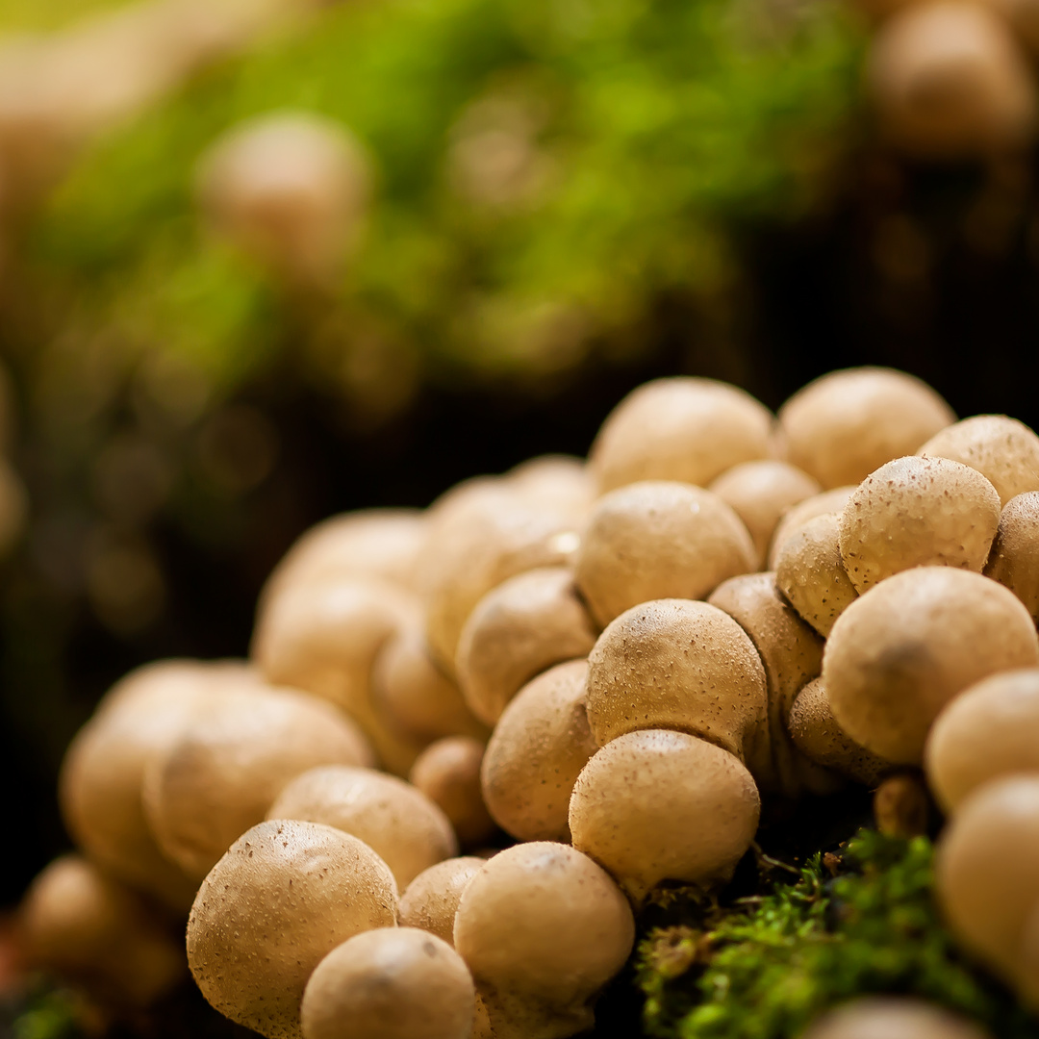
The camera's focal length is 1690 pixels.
The small mushroom at (371, 816) is how far from the puffball mushroom at (239, 768)?
Answer: 19 mm
depth of the small mushroom at (371, 816)
A: 82 mm
B: 176 mm
Answer: B
